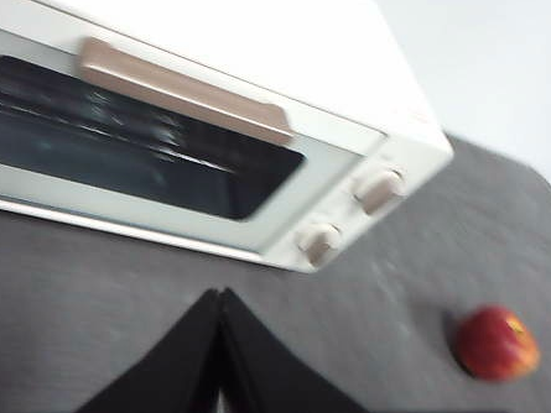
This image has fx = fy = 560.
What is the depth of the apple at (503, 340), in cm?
57.6
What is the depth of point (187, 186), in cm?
42.0
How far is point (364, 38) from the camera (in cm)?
46.6
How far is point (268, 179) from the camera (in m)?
0.417
